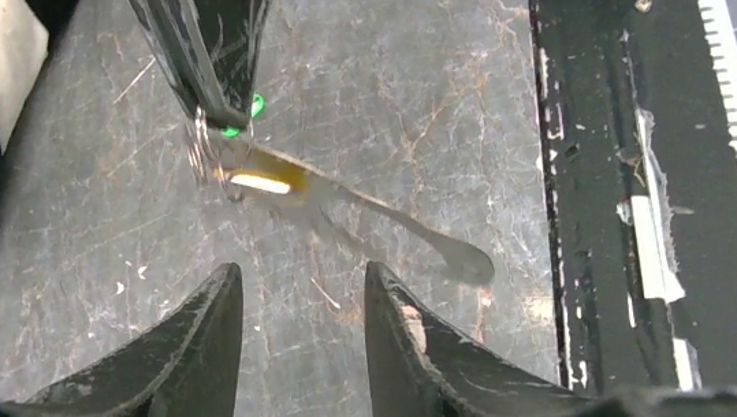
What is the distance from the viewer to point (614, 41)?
18.12 inches

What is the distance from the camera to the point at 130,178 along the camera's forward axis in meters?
0.54

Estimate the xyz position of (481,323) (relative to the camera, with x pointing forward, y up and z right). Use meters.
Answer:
(0.404, -0.076, 0.074)

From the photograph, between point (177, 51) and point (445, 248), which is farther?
point (445, 248)

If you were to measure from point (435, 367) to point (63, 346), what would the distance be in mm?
496

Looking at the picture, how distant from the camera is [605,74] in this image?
0.45 metres

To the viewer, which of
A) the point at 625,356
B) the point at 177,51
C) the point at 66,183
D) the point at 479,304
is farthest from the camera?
the point at 66,183

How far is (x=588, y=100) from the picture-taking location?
0.45m

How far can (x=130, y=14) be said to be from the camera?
2.111ft

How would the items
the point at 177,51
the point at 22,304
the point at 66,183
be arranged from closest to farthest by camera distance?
the point at 177,51 < the point at 22,304 < the point at 66,183

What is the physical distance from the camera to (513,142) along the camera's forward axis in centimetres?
45.1

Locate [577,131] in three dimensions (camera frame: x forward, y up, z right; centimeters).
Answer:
(44.1, 5.5, 14.9)

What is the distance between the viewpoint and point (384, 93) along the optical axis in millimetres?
501

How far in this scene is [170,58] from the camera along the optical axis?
143 mm

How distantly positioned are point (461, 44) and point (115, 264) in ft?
1.16

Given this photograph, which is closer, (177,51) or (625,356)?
(177,51)

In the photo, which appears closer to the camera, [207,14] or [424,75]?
[207,14]

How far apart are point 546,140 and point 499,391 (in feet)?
1.30

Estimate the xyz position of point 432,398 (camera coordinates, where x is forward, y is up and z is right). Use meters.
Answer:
(0.074, -0.023, 0.008)

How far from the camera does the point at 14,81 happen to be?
0.57 metres

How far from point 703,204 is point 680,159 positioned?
0.03 meters

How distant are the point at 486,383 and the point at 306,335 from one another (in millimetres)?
366

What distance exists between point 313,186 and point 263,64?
0.487ft
